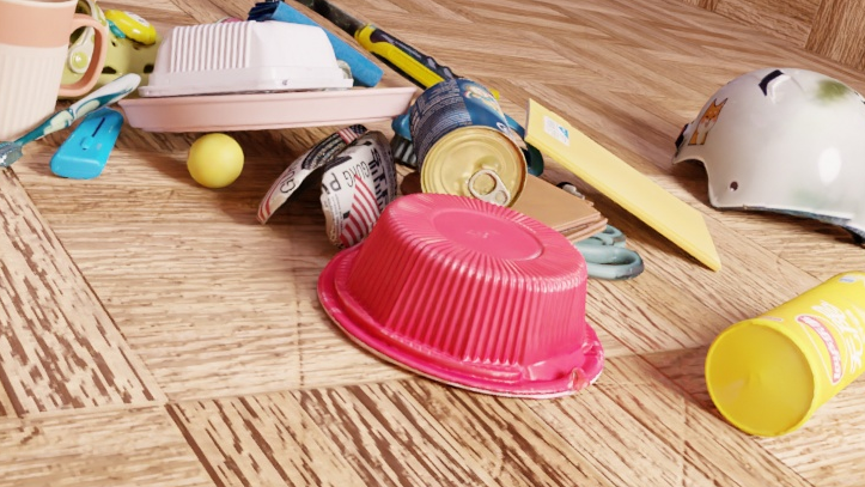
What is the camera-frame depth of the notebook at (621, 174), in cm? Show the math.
Edge pixels: (527, 117), (716, 248)
True size across the view ≈ 21.0 cm
Size in the image = √((716 - 527)² + (248 - 117)²) = 230 px
Focal length ≈ 1100 px
Distance from the camera = focal length · true size / size in the image = 1100 · 21.0 / 230 = 100.4 cm
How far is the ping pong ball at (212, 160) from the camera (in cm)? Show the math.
Edge pixels: (186, 161), (244, 161)
True size across the view ≈ 4.3 cm
Size in the image = 244 - 186 = 58 px
Distance from the camera = focal length · true size / size in the image = 1100 · 4.3 / 58 = 81.6 cm
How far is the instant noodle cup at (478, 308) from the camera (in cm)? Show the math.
Edge pixels: (319, 277), (603, 359)
True size across the view ≈ 18.9 cm
Size in the image = √((603 - 319)² + (359 - 277)²) = 296 px
Distance from the camera = focal length · true size / size in the image = 1100 · 18.9 / 296 = 70.2 cm
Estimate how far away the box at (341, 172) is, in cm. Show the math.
Edge pixels: (258, 219), (388, 142)
True size across the view ≈ 11.3 cm
Size in the image = √((388 - 258)² + (219 - 142)²) = 151 px
Distance from the camera = focal length · true size / size in the image = 1100 · 11.3 / 151 = 82.3 cm
